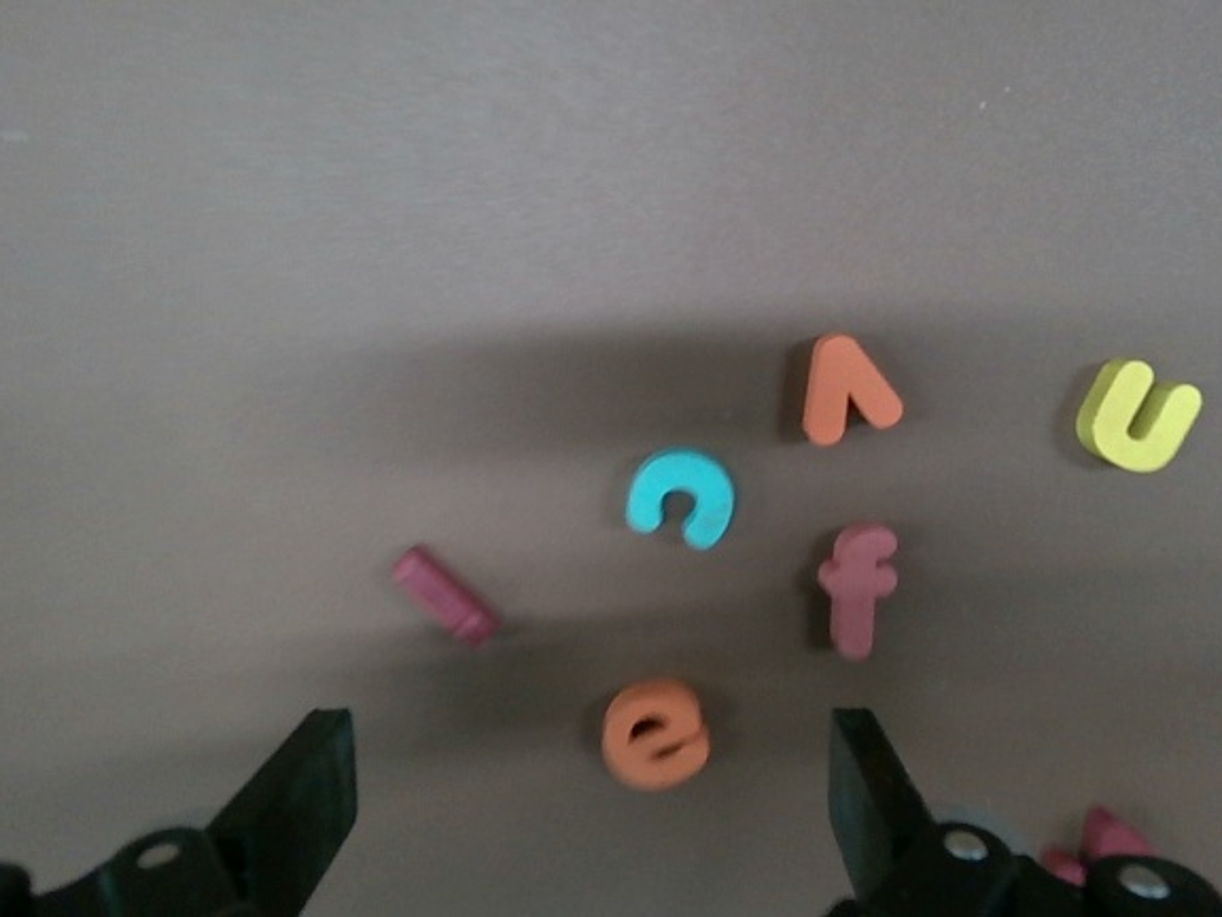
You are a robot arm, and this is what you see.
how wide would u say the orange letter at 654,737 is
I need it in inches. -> About 1.0 in.
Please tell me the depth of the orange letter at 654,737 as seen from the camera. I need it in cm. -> About 20.5 cm.
